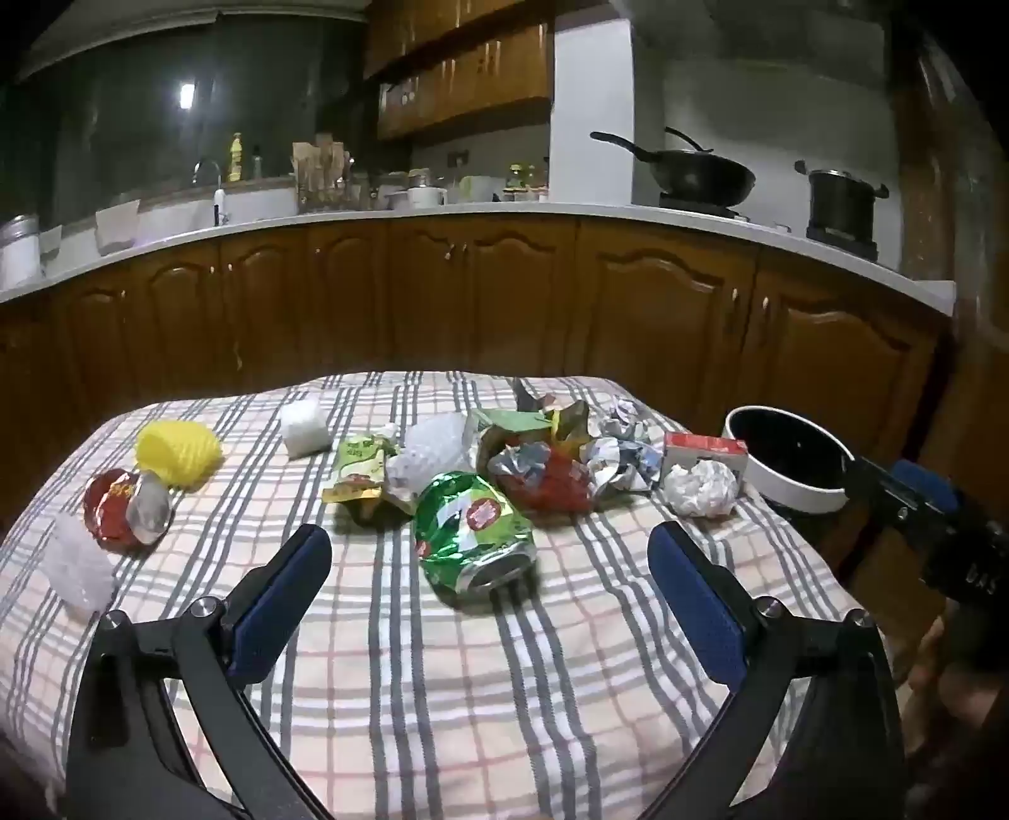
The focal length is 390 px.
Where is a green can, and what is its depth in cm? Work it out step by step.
Location: (474, 542)
Opposite edges: (414, 540), (529, 521)
Size in pixels = sqrt((529 - 414)^2 + (540 - 521)^2) = 117 px
Real size: about 8.0 cm
Depth = focal length * real size / size in pixels = 390 * 8.0 / 117 = 26.7 cm
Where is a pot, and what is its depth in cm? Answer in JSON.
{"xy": [695, 175], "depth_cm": 75.7}
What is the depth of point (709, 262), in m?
0.683
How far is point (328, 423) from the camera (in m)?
0.432
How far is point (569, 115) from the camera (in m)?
1.043
